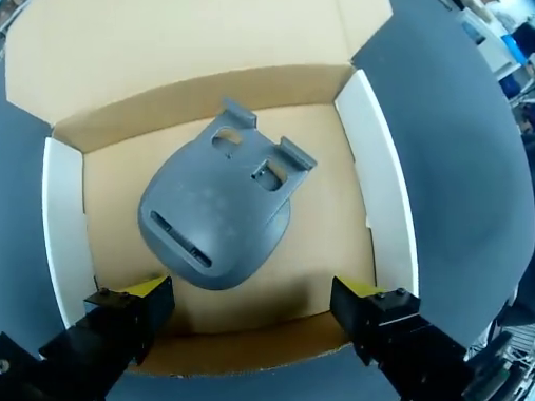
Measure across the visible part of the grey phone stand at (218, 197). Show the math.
Real size ≈ 8.2 cm
Edge pixels: (167, 160), (279, 241)
Size in pixels = √((279 - 167)² + (241 - 160)²) = 138 px
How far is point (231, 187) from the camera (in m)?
0.120
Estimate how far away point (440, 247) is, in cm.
13.5
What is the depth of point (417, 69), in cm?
15.6
